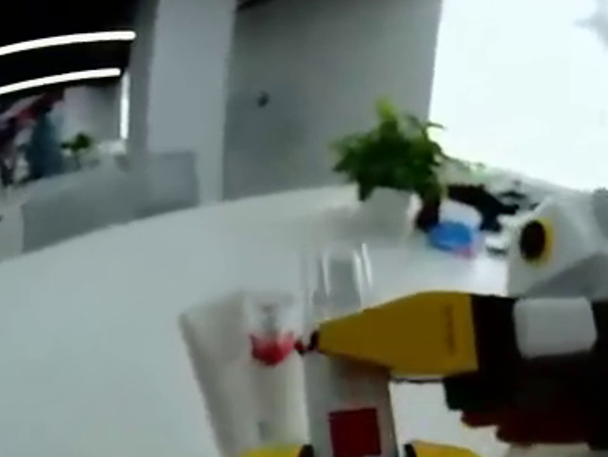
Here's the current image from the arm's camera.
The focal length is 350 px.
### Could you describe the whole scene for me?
A blurry view shows a white table with a curved edge, holding clear items, one with something red in it, and a leafy plant in a white pot. A yellow and black robotic gripper reaches in from the right, and parts of another yellow gripper show at the bottom edge. Behind the table are pale walls, a bright white area at the upper right and strips of ceiling light at the upper left.

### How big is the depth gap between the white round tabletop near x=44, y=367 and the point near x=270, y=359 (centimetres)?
My estimate is 12.2 centimeters.

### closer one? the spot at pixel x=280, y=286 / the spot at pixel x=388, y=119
The nearer one is the spot at pixel x=280, y=286.

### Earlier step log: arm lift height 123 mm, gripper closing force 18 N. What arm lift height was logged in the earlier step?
123 mm

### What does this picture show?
It shows a yellow and black robotic gripper reaching over a white table with clear items and a potted plant on it.

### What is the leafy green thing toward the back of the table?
A potted plant

